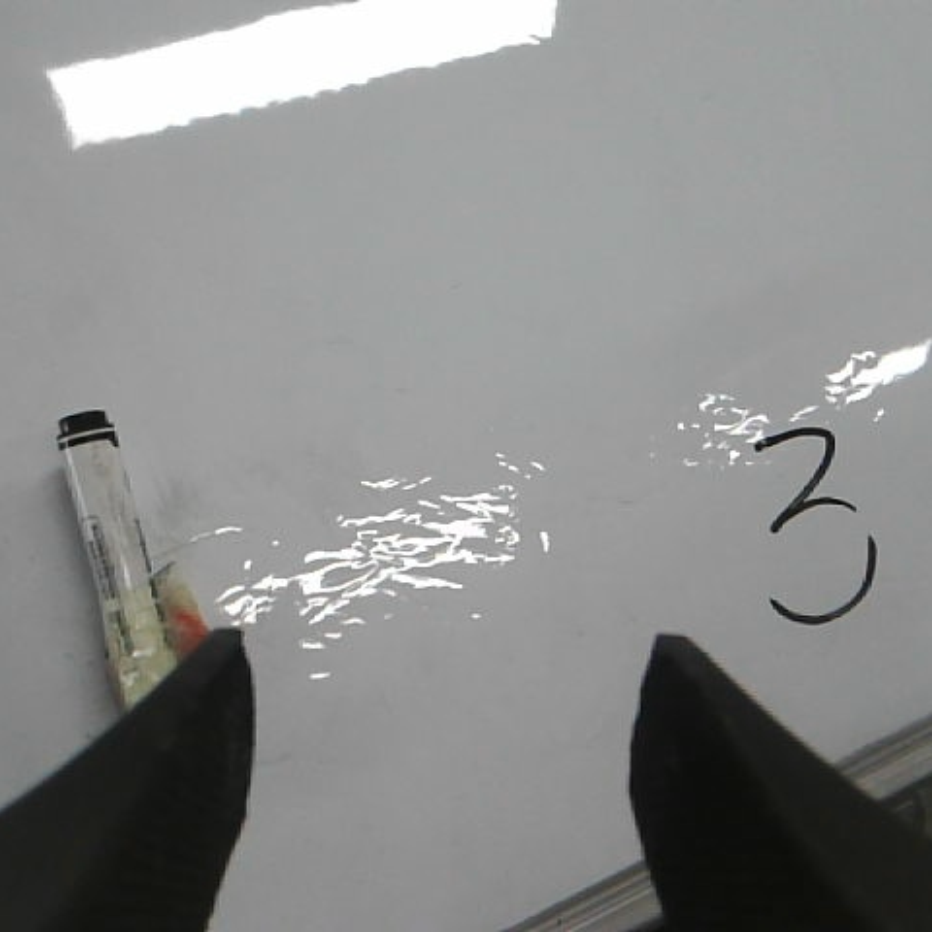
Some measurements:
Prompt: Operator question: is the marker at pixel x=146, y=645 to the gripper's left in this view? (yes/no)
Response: yes

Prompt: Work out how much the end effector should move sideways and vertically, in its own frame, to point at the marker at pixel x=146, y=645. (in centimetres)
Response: left: 8, down: 8

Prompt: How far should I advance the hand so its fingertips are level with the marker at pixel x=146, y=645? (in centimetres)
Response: 14

